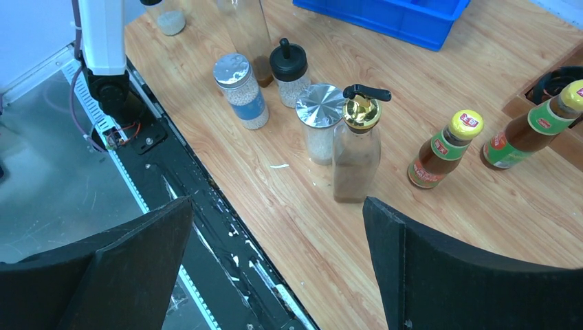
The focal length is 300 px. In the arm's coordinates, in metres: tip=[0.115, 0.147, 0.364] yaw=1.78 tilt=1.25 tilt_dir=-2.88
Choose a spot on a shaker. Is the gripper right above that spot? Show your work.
Shaker: at (320, 100)
Spot straight below the gripper: (314, 256)
Gap right in the picture ≈ 0.022 m
Gap up in the picture ≈ 0.189 m
Picture right, in the arm's axes = (cos(yaw), sin(yaw)) = (cos(1.78), sin(1.78)) = (-0.208, 0.978)
Picture up, in the arm's axes = (-sin(yaw), cos(yaw)) = (-0.978, -0.208)
Move = gap right * picture right + gap up * picture up = 0.022 * (-0.208, 0.978) + 0.189 * (-0.978, -0.208) = (-0.189, -0.018) m
Goal = tip + move = (0.115, 0.147) + (-0.189, -0.018) = (-0.074, 0.129) m
Distance to move = sqrt((-0.189)^2 + (-0.018)^2) = 0.190 m
Lined up (within 0.02 m)? 0.190 >= 0.02, so no
